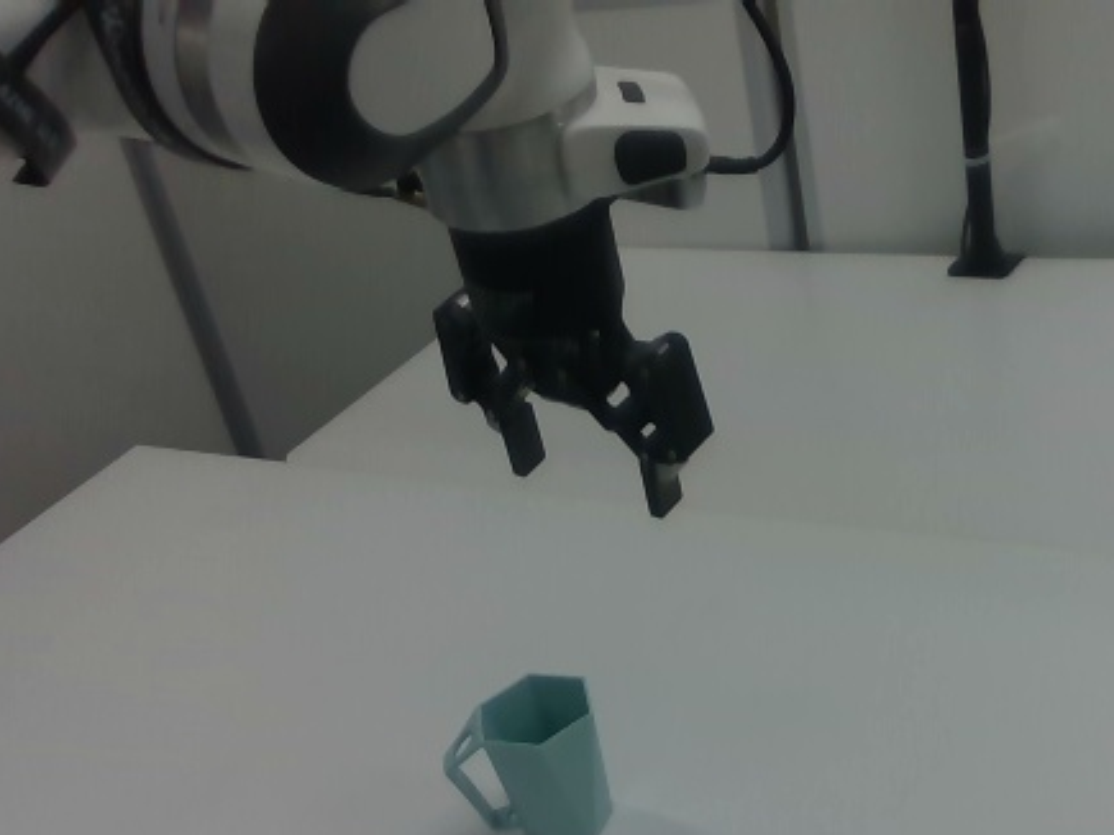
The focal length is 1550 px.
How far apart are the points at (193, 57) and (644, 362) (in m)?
0.235
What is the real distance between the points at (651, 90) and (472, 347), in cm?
17.0
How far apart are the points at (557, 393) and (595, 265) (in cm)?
8.4
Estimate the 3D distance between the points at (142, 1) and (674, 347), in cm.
26.5
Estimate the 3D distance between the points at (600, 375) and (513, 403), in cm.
8.7
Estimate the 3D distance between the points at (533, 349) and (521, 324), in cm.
4.6
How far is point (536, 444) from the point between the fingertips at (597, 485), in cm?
4.5
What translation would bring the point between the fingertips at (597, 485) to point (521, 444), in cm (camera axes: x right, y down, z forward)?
-4.2, -2.2, 0.5
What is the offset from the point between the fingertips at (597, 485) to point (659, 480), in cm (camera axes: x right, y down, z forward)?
3.5, 0.1, -4.2
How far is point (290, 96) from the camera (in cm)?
55.3
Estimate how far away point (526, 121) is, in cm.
65.1
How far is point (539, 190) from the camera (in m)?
0.668
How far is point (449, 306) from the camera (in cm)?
77.9
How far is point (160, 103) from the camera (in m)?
0.592
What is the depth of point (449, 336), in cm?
79.1
